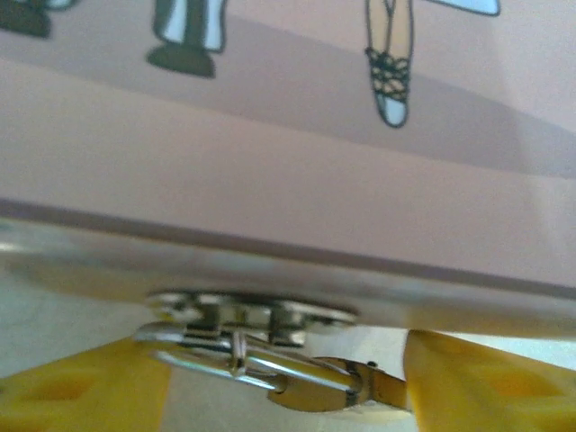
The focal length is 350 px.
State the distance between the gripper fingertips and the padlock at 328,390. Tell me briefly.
Distance from the fingertips to the padlock at 328,390: 1.5 cm.

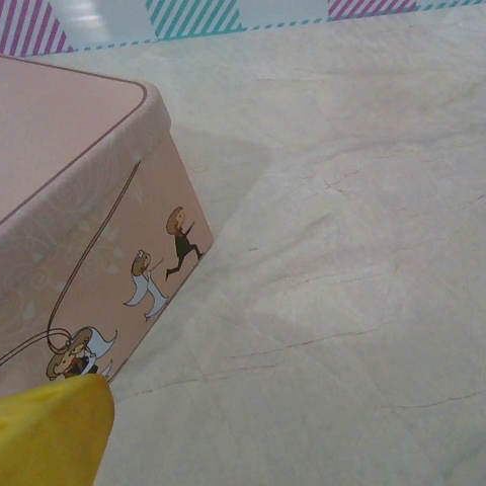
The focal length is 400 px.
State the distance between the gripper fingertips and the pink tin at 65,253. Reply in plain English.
Distance from the fingertips to the pink tin at 65,253: 9.2 cm.

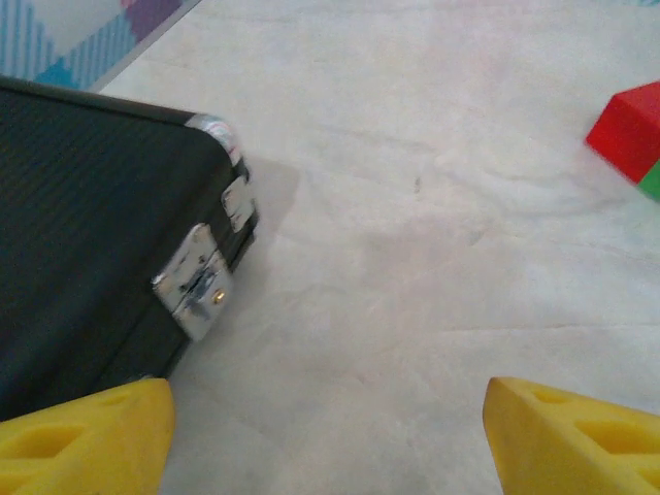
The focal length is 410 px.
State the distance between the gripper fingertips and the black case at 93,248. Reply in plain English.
Distance from the fingertips to the black case at 93,248: 7.6 cm.

